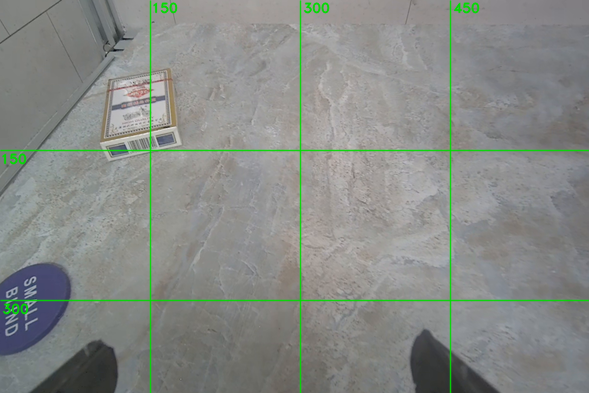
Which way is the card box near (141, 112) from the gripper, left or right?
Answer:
left
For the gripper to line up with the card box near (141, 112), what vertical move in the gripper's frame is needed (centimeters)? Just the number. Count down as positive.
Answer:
-1
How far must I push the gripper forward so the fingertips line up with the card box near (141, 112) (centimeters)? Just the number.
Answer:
19
